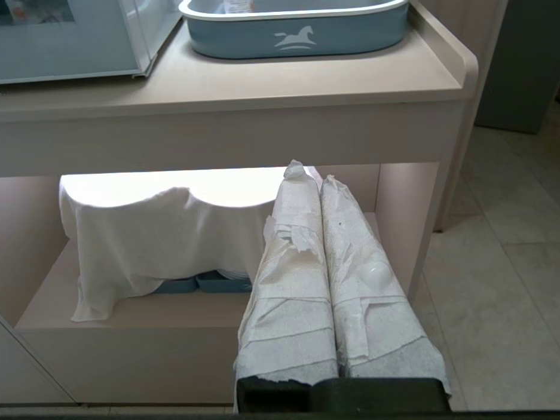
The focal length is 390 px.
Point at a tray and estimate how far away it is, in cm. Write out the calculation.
Location: (294, 39)
Endpoints: (189, 29), (406, 29)
Span in pixels = 406 − 189 = 217 px
True span ≈ 31.4 cm
Distance = focal length × true span ÷ span in pixels = 390 × 31.4 ÷ 217 = 56.4 cm
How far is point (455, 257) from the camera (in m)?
1.41
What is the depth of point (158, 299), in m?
0.86
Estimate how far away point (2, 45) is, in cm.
47.0
